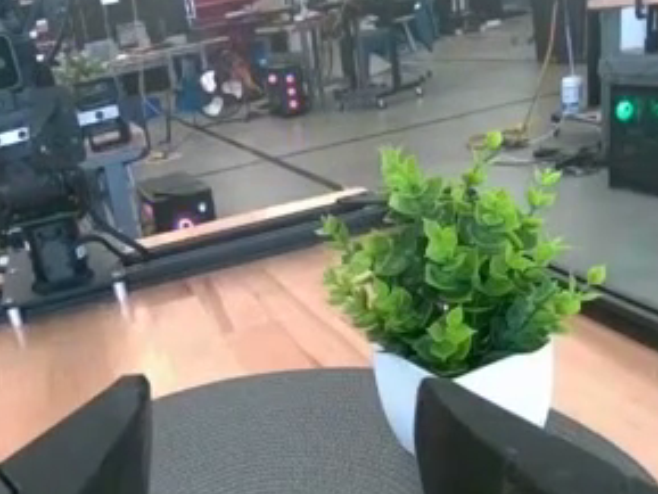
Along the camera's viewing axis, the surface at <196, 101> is 13.0 ft out.
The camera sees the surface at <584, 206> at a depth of 11.0 ft.
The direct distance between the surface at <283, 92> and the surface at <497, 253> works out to 12.7 ft.
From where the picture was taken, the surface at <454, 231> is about 1.1 ft away.
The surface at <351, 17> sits 13.6 ft from the camera.
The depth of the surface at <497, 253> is 1.2 ft.
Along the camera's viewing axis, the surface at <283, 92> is 13.5 ft out.
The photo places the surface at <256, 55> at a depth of 13.2 ft.
